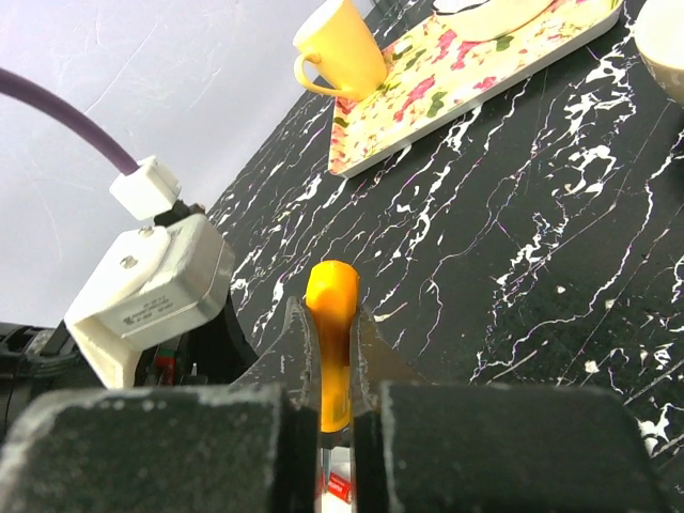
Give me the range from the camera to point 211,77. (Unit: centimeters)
65.4 centimetres
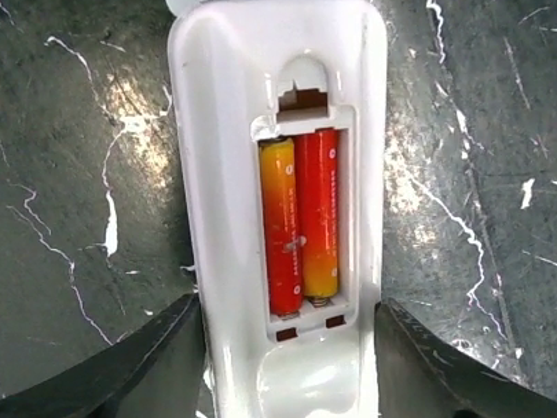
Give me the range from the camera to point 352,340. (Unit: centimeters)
13.6 centimetres
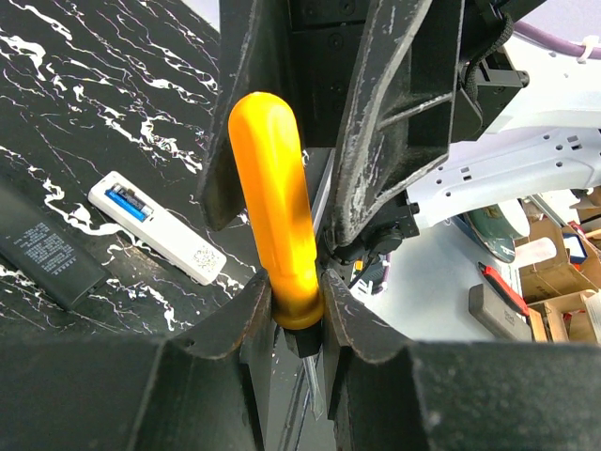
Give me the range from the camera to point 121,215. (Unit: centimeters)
35.7 centimetres
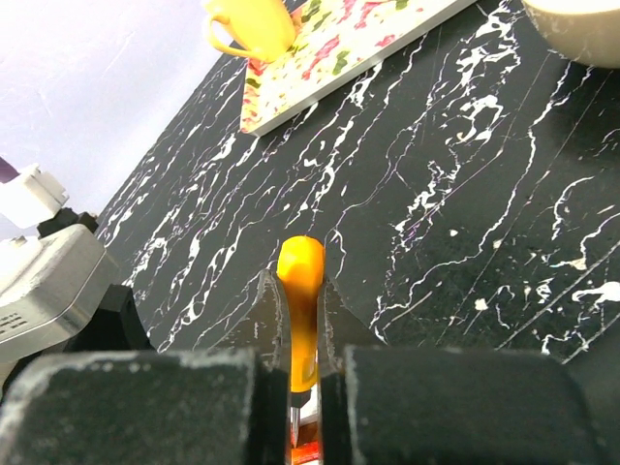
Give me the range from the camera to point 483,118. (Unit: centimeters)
25.7 centimetres
